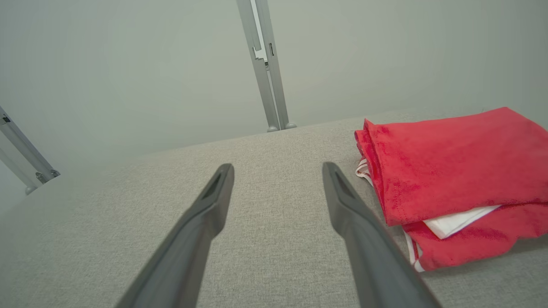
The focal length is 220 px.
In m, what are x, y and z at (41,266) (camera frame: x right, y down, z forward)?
(-0.322, 0.156, 0.284)

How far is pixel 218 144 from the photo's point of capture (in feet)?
1.558

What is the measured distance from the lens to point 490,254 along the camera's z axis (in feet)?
0.562

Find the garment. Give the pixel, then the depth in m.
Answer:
(459, 170), 0.216 m

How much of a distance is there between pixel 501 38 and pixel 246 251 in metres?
0.882

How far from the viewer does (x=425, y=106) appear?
439 mm

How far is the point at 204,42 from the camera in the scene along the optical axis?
642mm

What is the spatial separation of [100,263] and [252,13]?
0.643 meters

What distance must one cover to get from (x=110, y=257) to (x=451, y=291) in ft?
1.204

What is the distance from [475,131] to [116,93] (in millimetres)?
920

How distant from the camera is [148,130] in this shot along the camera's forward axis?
804 millimetres

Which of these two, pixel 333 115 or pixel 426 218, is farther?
pixel 333 115

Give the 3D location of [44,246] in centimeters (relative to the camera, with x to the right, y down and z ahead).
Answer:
(-34.9, 14.1, 31.5)

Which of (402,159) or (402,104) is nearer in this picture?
(402,159)

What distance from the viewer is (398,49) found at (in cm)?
63.6

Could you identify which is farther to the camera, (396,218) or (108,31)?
(108,31)

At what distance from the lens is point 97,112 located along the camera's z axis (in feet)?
2.524

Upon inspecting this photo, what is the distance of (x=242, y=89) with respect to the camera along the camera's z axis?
0.715 metres
